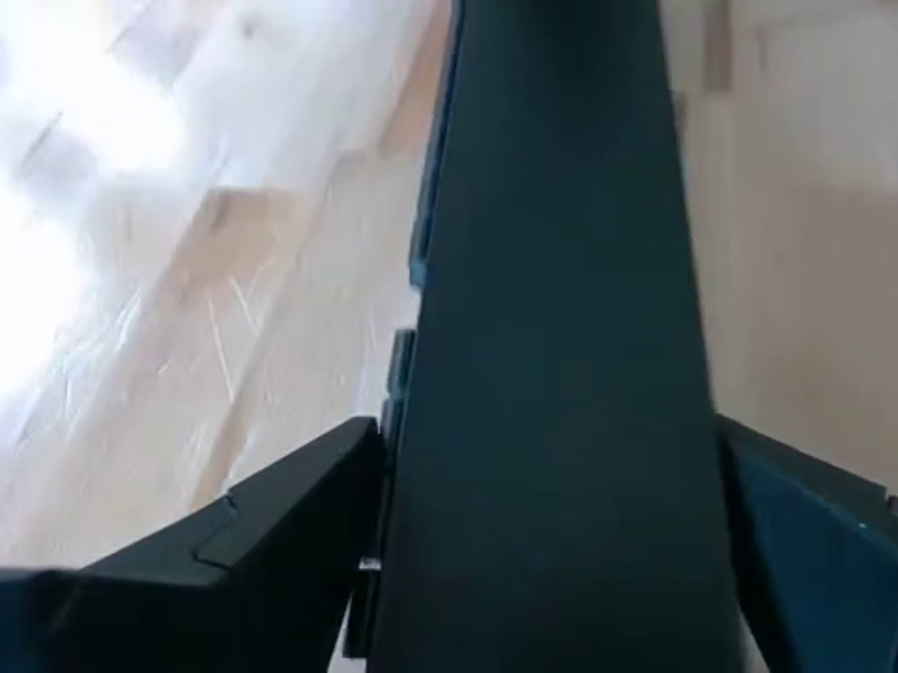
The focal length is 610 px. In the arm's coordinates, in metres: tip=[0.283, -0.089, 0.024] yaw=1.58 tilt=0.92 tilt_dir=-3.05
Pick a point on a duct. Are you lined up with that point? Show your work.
Duct: at (554, 281)
Spot straight below the gripper: (529, 446)
Gap right in the picture ~ 0.006 m
Gap up in the picture ~ 0.023 m
Picture right, in the arm's axes = (cos(yaw), sin(yaw)) = (cos(1.58), sin(1.58)) = (-0.009, 1.000)
Picture up, in the arm's axes = (-sin(yaw), cos(yaw)) = (-1.000, -0.009)
Move = gap right * picture right + gap up * picture up = 0.006 * (-0.009, 1.000) + 0.023 * (-1.000, -0.009) = (-0.023, 0.006) m
New position = tip + move = (0.283, -0.089) + (-0.023, 0.006) = (0.260, -0.083) m
Length of the move = sqrt((-0.023)**2 + 0.006**2) = 0.024 m
Lined up (within 0.02 m)? 0.024 >= 0.02, so no
